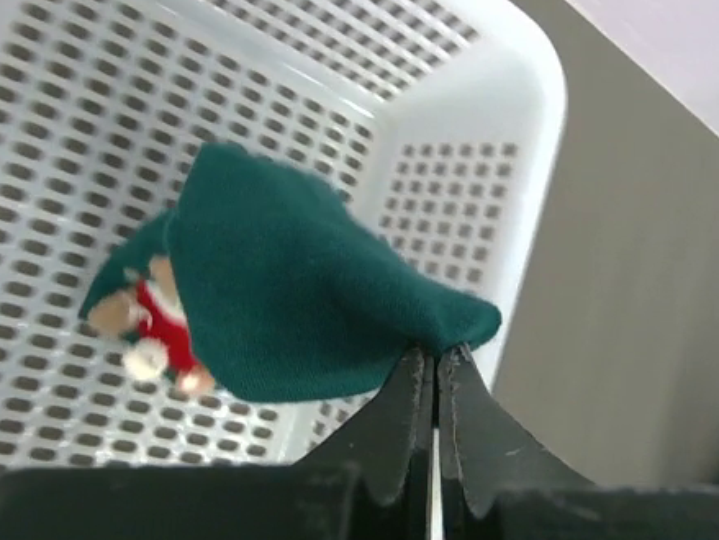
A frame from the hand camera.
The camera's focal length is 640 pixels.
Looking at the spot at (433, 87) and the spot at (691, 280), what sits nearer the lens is the spot at (433, 87).
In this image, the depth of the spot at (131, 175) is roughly three hundred eight millimetres.
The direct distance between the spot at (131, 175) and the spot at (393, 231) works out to one hundred thirty millimetres.
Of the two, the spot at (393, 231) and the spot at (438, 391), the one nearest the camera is the spot at (438, 391).
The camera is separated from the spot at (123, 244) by three hundred six millimetres.
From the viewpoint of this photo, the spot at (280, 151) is three hundred thirty-seven millimetres away.
